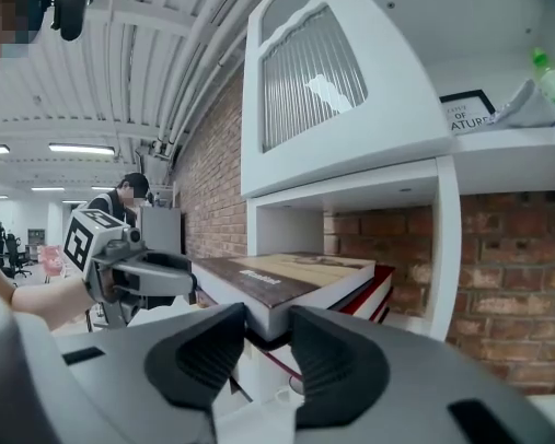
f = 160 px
Prompt: Which sits closer to the camera, the point at column 310, row 316 or the book at column 300, row 275, in this frame?
Response: point at column 310, row 316

Prompt: Estimate the true distance between the point at column 319, row 329 and the book at column 300, row 275. Give it in cm. Leave out the unit.
Response: 7.1

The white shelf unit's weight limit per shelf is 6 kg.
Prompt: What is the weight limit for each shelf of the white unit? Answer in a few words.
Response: 6 kg per shelf

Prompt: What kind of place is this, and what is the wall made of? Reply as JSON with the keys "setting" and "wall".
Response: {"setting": "indoor room like an office or workshop", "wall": "brick"}

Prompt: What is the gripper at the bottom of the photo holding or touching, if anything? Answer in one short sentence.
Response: It is gripping a thick book with a brown and tan cover.

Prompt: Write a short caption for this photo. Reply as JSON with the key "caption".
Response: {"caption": "A gripper holding a thick book in front of a white shelf unit on a brick wall"}

